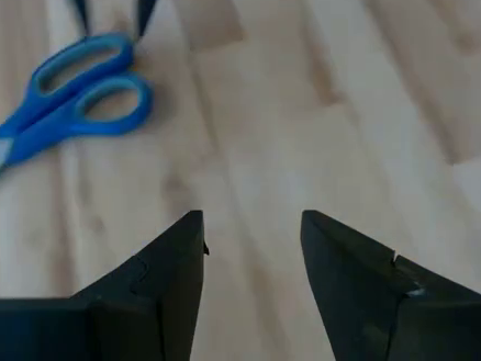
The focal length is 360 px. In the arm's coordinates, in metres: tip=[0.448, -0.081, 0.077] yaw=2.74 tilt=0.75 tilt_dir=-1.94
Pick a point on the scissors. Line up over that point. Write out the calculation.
Scissors: at (40, 92)
Going straight down, the gripper lands at: (253, 265)
Error right in the image ≈ -0.128 m
Error up in the image ≈ 0.102 m
Image right, in the arm's axes = (cos(yaw), sin(yaw)) = (cos(2.74), sin(2.74)) = (-0.920, 0.391)
Image up, in the arm's axes = (-sin(yaw), cos(yaw)) = (-0.391, -0.920)
Move = error right · image right + error up · image up = -0.128 · (-0.920, 0.391) + 0.102 · (-0.391, -0.920) = (0.078, -0.144) m
New position = tip + move = (0.448, -0.081) + (0.078, -0.144) = (0.526, -0.225) m
Distance to move = √(0.078² + (-0.144)²) = 0.164 m
Lined up to begin with (within 0.02 m)? 0.164 ≥ 0.02, so no
